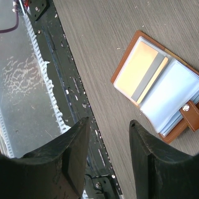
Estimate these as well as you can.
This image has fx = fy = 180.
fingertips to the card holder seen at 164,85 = 14.4 centimeters
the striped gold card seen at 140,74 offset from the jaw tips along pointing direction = 13.4 centimeters
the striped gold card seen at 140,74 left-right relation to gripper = right
